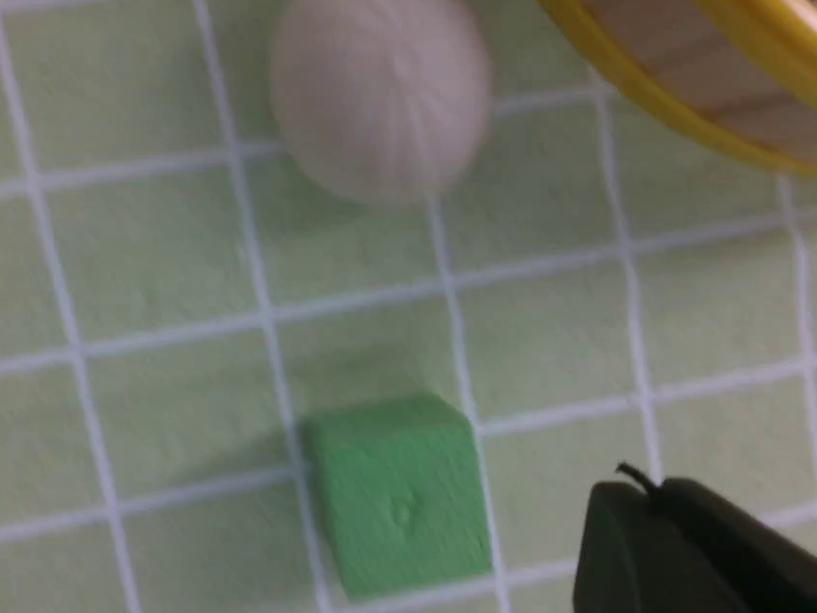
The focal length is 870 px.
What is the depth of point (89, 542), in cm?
22.0
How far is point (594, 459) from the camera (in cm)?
23.4
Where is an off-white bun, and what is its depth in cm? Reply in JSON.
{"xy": [380, 57], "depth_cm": 18.0}
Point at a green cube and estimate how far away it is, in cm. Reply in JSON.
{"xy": [393, 448], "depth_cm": 19.2}
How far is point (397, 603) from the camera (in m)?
0.231
